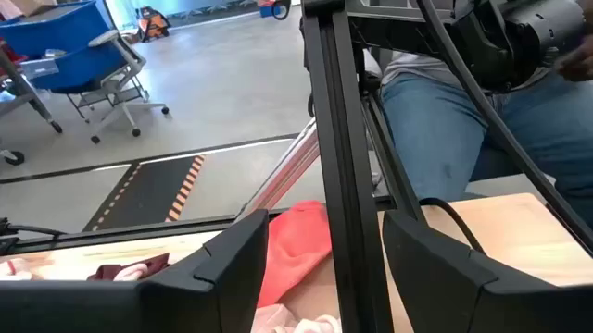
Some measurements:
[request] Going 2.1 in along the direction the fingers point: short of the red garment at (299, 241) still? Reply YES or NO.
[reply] YES.
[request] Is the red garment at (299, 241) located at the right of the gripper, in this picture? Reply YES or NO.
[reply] NO.
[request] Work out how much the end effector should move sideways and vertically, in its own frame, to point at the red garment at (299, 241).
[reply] Left by 0.4 in / down by 3.7 in.
